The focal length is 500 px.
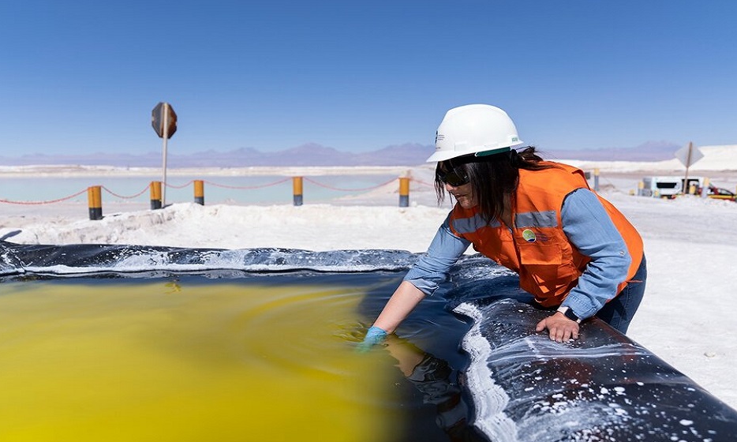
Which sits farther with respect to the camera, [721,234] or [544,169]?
[721,234]

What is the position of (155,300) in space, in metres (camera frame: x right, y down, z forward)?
(-1.64, 0.61, 3.88)

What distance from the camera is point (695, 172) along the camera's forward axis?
43784 millimetres

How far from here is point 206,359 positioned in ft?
8.88

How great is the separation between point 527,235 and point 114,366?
7.13ft

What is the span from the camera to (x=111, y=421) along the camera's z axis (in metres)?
2.07

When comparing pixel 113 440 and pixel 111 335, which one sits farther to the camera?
pixel 111 335

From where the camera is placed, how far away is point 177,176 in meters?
51.4

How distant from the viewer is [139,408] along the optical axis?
217 cm

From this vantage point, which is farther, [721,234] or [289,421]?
[721,234]

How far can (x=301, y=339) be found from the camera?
303cm

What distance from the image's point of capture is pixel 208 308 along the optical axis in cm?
368

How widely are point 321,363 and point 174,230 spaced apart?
7.43 metres

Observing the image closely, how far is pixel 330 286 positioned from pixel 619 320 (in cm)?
240

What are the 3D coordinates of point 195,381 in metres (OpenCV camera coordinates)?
(-0.84, 0.78, 2.44)

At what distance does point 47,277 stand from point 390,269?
10.3 ft

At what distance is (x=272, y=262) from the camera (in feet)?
16.2

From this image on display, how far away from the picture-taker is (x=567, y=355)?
7.00 feet

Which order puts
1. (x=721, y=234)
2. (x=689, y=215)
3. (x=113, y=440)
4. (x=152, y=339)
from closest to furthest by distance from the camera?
(x=113, y=440) < (x=152, y=339) < (x=721, y=234) < (x=689, y=215)

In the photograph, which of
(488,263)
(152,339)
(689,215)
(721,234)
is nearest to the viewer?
(152,339)

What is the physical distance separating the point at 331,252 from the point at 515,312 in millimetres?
2670

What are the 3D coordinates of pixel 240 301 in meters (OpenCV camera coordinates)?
(-0.98, 0.62, 3.85)

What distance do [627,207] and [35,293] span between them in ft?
43.5
